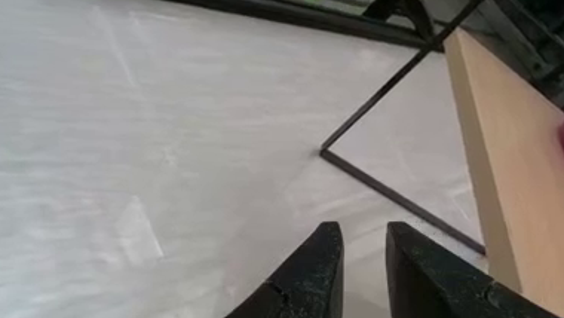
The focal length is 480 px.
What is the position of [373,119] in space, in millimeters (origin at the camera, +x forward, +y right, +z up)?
(472, 91, 39)

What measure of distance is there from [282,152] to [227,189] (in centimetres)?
6.7

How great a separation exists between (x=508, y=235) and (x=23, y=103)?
0.250 metres

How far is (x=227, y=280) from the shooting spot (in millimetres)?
272

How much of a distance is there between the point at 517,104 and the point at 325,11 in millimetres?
289

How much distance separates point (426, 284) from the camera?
7.5 cm

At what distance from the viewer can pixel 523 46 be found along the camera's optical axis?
3399 millimetres

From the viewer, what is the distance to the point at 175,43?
37.0 cm

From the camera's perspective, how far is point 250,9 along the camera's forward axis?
44.9 cm

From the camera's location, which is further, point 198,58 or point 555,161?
point 198,58

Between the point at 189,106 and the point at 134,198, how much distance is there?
90 mm

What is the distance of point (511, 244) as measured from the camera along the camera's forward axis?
0.571ft

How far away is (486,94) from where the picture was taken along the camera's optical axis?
0.847ft

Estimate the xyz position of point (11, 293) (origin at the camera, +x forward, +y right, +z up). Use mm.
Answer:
(210, -113, -57)

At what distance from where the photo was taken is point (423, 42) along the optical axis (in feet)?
2.115

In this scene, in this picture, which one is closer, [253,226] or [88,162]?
[88,162]

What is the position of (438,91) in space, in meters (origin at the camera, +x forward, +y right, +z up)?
(0.611, 0.204, 0.088)

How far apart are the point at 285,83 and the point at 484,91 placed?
0.197 m

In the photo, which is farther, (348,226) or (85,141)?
(348,226)

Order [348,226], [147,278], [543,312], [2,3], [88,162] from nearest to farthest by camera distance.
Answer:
[543,312] < [147,278] < [88,162] < [2,3] < [348,226]

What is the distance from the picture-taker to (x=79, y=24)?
0.327 m

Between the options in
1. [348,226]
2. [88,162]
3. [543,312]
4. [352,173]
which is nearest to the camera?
[543,312]

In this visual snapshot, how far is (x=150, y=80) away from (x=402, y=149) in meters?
0.254
